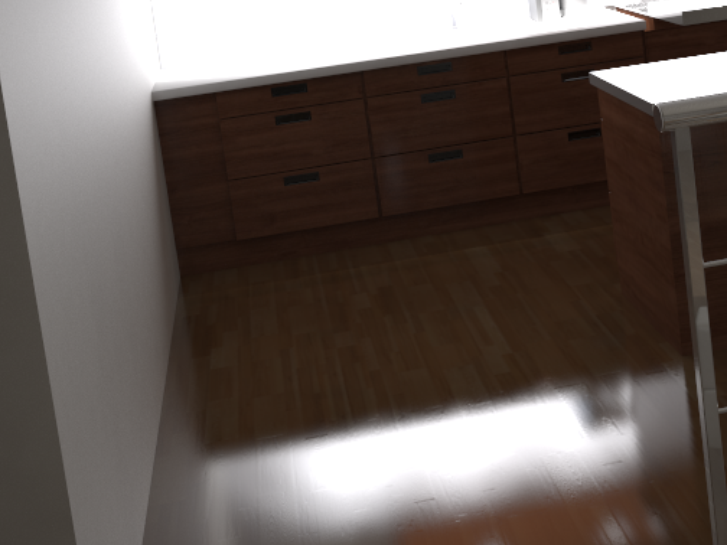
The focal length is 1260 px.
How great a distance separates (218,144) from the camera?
5.29 m

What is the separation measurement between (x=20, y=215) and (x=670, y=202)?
6.94 ft

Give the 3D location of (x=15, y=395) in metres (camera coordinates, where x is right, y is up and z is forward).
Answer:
(-0.61, -0.21, 2.37)

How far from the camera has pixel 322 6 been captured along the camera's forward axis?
18.9ft

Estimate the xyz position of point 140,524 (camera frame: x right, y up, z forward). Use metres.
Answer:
(-0.54, -0.60, 3.35)

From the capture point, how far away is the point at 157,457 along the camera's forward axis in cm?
380

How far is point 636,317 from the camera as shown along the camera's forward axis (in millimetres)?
4254

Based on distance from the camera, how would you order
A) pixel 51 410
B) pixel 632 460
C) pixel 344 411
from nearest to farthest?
pixel 51 410 < pixel 632 460 < pixel 344 411

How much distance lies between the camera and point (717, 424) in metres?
2.56

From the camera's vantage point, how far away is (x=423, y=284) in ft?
16.1

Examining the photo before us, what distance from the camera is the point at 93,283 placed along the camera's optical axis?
301 centimetres

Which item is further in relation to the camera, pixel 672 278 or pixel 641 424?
pixel 672 278

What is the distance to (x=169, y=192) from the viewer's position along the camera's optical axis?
533 cm

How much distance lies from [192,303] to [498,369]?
1.53 meters

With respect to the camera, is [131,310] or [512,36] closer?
[131,310]

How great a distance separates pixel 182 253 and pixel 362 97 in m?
0.99

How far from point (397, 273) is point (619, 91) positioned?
142cm

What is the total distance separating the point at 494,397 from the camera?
3833mm

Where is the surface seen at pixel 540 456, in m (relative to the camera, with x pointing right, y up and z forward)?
(0.46, -0.47, 3.44)

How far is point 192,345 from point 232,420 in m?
0.73

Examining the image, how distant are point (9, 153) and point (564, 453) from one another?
70.0 inches

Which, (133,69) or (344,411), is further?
(133,69)

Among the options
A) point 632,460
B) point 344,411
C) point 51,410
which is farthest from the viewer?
point 344,411
